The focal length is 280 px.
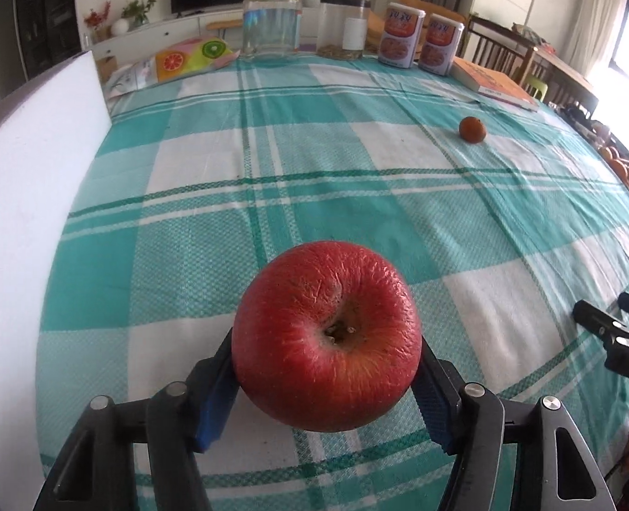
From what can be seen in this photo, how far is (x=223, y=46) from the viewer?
0.309 meters

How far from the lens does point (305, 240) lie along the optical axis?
0.535 feet

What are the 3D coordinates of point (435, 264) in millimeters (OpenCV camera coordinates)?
(73, 5, 160)

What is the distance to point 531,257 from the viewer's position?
172mm

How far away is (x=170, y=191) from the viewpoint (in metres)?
0.179

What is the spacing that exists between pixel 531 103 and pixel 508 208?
0.453 m

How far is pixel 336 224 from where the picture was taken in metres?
0.172

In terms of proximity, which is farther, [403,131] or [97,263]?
[403,131]

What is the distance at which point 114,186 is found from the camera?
180 millimetres

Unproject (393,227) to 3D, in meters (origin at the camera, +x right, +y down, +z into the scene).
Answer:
(0.050, -0.018, 0.174)

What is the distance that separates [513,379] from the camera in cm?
11.8

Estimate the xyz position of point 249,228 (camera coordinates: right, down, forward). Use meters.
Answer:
(-0.038, -0.016, 0.165)

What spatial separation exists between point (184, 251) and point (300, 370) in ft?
0.365

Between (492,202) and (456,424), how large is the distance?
201 mm

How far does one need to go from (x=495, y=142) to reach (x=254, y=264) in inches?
12.52

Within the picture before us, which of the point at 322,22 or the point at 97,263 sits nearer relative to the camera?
the point at 97,263

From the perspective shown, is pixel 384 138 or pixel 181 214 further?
pixel 384 138

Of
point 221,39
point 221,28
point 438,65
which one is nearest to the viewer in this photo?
point 221,39

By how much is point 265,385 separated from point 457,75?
0.591 m

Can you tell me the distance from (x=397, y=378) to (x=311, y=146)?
0.192m

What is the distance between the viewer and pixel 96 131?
20.2cm

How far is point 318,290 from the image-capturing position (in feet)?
0.275

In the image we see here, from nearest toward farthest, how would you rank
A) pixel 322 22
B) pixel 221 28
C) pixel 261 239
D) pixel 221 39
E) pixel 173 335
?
pixel 173 335 → pixel 261 239 → pixel 221 39 → pixel 322 22 → pixel 221 28
